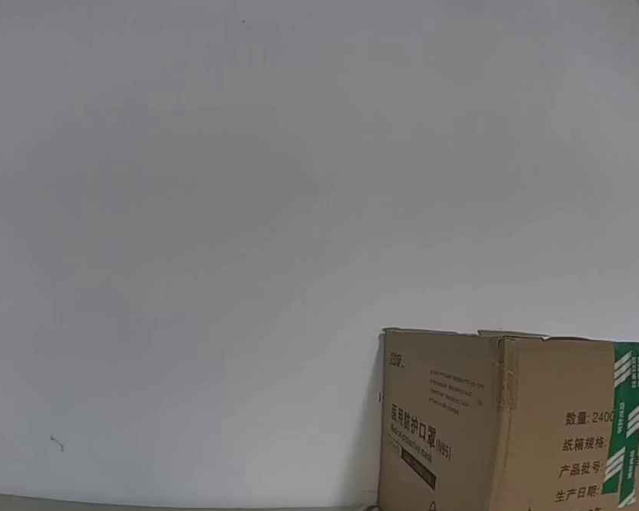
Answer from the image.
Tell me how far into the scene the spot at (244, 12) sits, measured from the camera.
Depth: 1.27 m.
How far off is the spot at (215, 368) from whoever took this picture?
Depth: 1.09 m.
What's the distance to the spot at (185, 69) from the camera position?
The camera is 1.21 m from the spot at (185, 69).
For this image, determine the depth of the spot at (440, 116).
Roughly 1.28 m.
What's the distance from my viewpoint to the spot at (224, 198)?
Its depth is about 1.16 m.
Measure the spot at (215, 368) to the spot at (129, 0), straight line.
Approximately 1.24 m.
